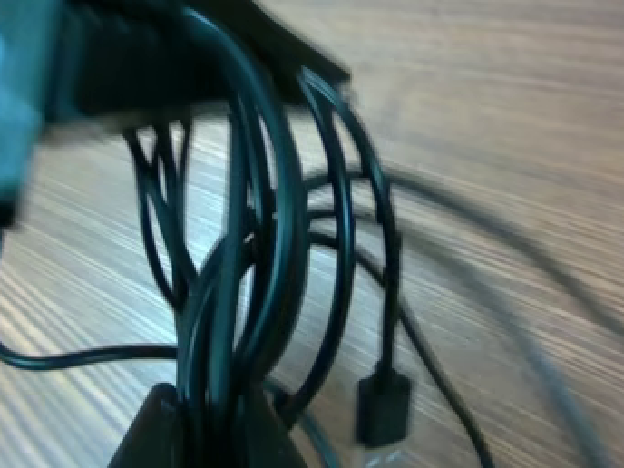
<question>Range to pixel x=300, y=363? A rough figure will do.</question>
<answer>257 millimetres</answer>
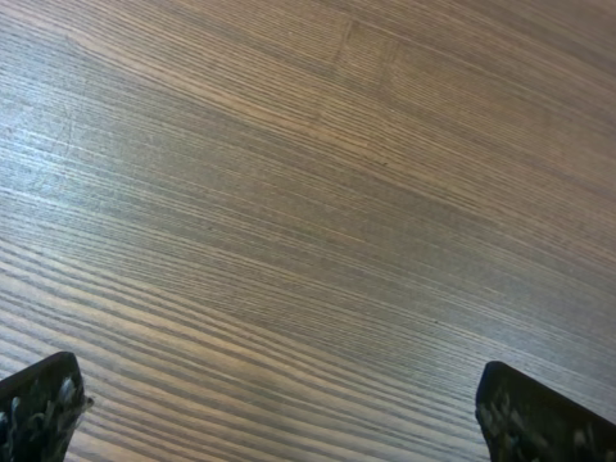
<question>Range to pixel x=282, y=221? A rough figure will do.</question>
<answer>269 millimetres</answer>
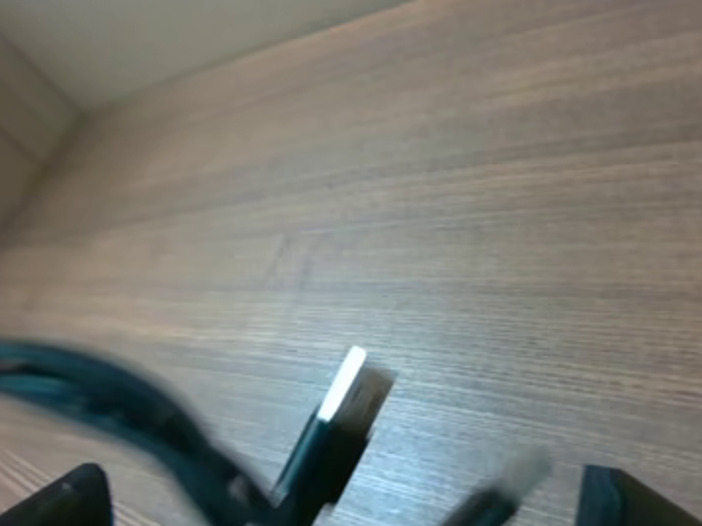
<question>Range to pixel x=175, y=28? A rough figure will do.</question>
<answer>771 millimetres</answer>
